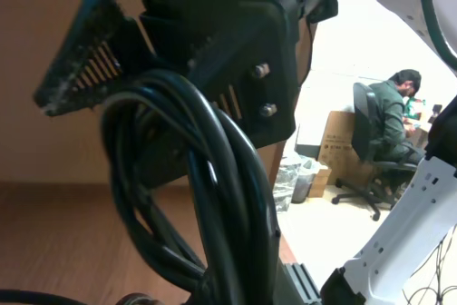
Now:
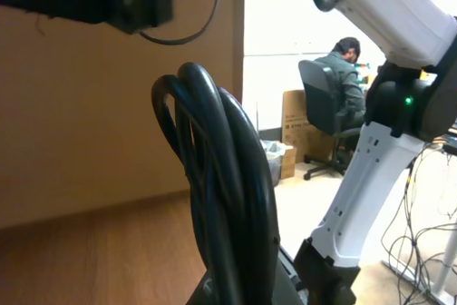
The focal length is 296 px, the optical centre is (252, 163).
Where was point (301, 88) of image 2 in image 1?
[352, 110]
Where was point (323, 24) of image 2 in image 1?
[386, 51]
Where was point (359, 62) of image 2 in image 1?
[416, 96]
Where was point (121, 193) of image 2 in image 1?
hidden
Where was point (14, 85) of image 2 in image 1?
hidden
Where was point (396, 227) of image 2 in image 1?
[422, 276]
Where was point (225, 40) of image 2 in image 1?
hidden
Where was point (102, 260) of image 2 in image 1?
[127, 236]
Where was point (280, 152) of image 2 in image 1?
[314, 171]
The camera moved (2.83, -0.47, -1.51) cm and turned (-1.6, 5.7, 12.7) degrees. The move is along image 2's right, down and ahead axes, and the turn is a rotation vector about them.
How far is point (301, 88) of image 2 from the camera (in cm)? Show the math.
Same point in image 1: (352, 110)
Lens distortion: small
Corrected for the turn = (352, 110) rotated by (1.6, -5.7, -12.7) degrees = (306, 86)
Parallax in x = 306 − 301 = 5 px, too small to triangulate
Estimated depth ≈ 272.5 cm
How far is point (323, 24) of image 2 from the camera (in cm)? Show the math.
Same point in image 1: (386, 51)
Lens distortion: small
Corrected for the turn = (386, 51) rotated by (1.6, -5.7, -12.7) degrees = (326, 23)
Parallax in x = 326 − 323 = 3 px, too small to triangulate
Estimated depth ≈ 254.4 cm
